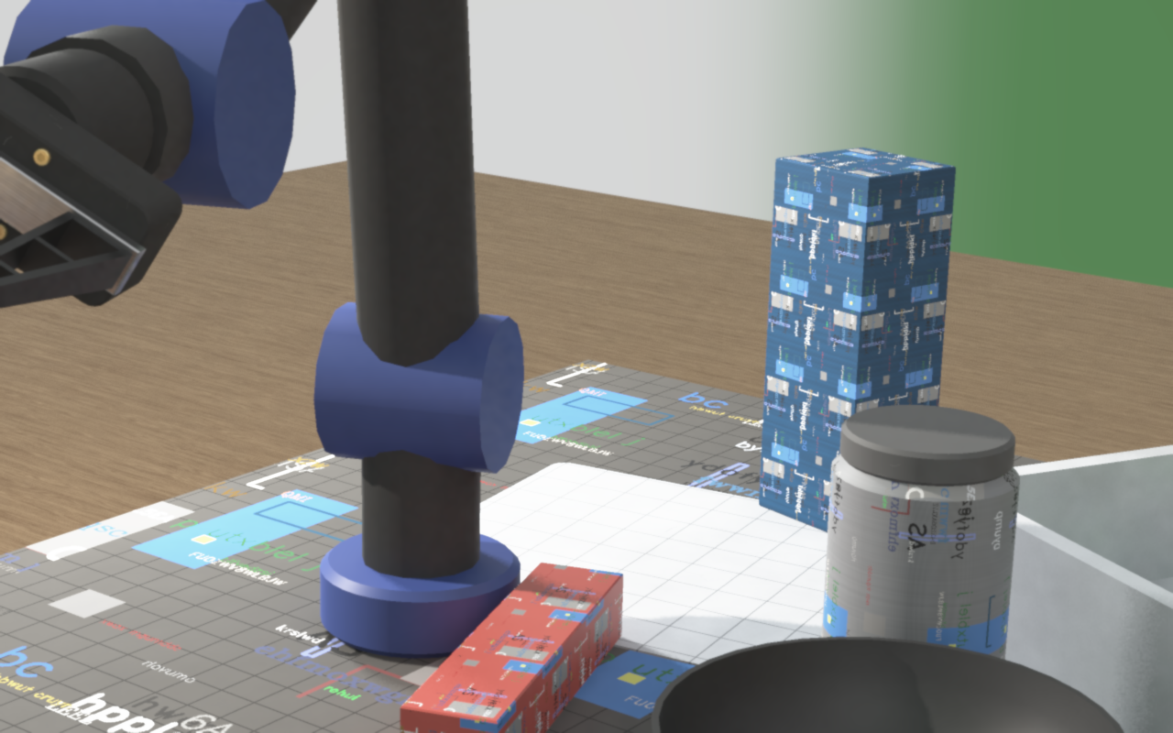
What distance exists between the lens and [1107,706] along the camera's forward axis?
3.224 feet

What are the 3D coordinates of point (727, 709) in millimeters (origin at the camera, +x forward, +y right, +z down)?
(897, 59, 144)

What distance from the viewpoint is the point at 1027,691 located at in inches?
35.12

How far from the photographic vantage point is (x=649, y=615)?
1110mm

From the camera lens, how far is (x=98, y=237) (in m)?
0.642

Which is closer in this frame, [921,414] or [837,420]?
[921,414]

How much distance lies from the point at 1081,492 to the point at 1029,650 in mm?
129

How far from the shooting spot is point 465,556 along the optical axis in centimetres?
106.6

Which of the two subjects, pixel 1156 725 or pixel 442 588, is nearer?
pixel 1156 725

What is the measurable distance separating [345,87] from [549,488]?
38.3cm

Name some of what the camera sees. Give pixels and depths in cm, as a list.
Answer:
- jar [922, 528]: 92.7 cm

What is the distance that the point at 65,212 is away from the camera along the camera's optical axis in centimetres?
64.4

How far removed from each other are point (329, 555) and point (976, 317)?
4436mm

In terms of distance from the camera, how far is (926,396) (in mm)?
1240

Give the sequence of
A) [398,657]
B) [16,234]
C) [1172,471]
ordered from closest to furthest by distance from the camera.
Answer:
[16,234], [398,657], [1172,471]

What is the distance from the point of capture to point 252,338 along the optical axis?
5005 mm

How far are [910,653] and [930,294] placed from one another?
1.148ft

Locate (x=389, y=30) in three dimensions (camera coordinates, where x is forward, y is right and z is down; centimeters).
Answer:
(95.6, -8.8, -15.0)
